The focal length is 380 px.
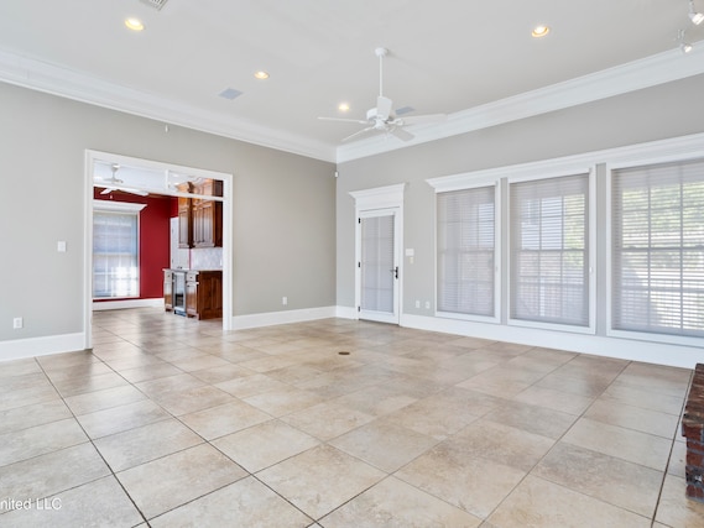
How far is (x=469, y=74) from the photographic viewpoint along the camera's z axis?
4.86 metres

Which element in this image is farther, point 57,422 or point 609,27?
point 609,27

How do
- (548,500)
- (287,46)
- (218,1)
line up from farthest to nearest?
(287,46) → (218,1) → (548,500)

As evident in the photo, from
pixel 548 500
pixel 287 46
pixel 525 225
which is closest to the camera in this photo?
pixel 548 500

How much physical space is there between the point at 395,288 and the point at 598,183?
356 cm

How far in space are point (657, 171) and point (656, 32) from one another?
1.52m

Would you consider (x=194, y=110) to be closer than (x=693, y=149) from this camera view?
No

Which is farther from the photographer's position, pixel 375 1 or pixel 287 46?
pixel 287 46

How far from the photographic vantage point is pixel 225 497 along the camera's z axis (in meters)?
1.93

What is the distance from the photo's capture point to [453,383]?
149 inches

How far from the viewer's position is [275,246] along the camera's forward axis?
7.17 m

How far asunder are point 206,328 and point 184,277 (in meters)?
2.13

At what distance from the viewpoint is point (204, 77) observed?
493 cm

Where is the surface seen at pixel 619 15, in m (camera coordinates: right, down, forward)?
(2.54, -2.37, 3.66)

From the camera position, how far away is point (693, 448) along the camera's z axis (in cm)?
198

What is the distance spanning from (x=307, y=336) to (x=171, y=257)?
6.38m

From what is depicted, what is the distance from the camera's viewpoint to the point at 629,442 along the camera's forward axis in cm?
260

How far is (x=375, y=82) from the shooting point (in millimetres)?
5034

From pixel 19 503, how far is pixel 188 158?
5099 mm

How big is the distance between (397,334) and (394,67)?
3.93 m

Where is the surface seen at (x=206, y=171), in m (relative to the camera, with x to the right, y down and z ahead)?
(-2.38, -1.51, 6.20)

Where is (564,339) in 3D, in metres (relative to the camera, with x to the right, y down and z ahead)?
(2.91, 1.03, 5.25)

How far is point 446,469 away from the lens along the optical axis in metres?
2.23
